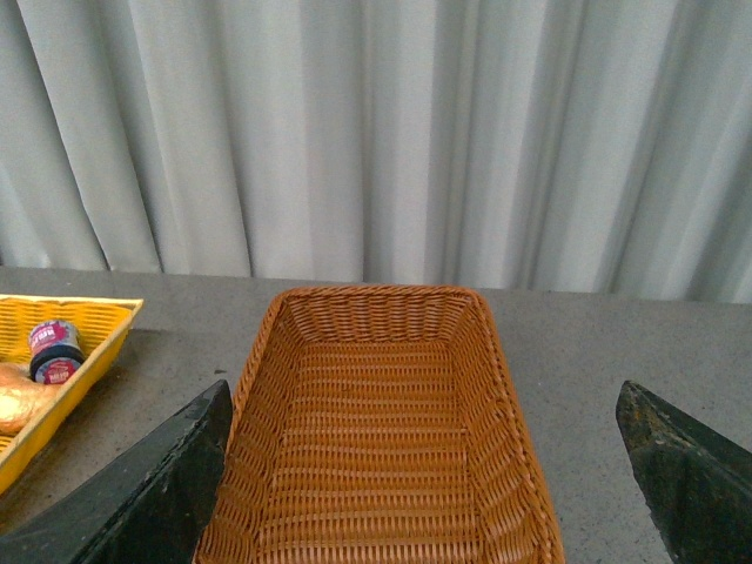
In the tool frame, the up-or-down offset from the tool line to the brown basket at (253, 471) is 9.6 inches down.
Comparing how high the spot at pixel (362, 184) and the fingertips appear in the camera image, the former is higher.
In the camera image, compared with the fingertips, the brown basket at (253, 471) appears lower.
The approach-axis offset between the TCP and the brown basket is 6.8 inches.
